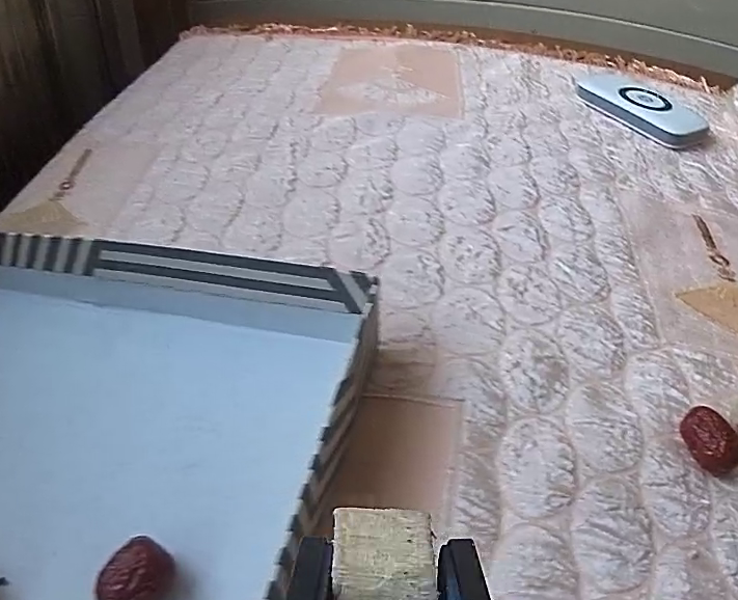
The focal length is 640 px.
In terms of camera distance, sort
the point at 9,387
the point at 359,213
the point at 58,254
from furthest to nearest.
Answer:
the point at 359,213 → the point at 58,254 → the point at 9,387

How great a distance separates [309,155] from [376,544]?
311 millimetres

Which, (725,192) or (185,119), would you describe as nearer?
(725,192)

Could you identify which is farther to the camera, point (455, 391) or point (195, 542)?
point (455, 391)

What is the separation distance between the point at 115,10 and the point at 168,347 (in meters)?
0.558

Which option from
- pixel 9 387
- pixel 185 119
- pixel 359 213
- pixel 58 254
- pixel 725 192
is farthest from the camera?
pixel 185 119

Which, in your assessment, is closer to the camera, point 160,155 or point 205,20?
point 160,155

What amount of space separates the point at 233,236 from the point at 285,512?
0.536 feet

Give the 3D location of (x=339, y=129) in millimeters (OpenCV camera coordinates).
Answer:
(-19, -112, 406)

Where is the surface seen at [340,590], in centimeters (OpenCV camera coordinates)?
(-0.5, 4.9, 10.1)

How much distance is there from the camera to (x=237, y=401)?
23.6 centimetres

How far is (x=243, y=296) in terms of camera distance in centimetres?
25.6

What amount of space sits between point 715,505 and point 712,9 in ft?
2.264

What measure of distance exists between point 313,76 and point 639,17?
453 millimetres

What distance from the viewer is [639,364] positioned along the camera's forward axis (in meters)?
0.255

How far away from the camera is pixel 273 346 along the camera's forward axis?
258 millimetres

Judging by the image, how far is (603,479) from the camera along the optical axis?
212 mm

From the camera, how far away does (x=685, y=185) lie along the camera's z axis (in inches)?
14.71

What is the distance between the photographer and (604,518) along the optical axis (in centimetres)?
20.0

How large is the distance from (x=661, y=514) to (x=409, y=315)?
0.436 ft

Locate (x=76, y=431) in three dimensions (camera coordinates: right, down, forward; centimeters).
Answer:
(-11.4, 4.7, 22.5)

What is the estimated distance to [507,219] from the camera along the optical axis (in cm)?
33.1

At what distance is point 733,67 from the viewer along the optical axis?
27.02 inches
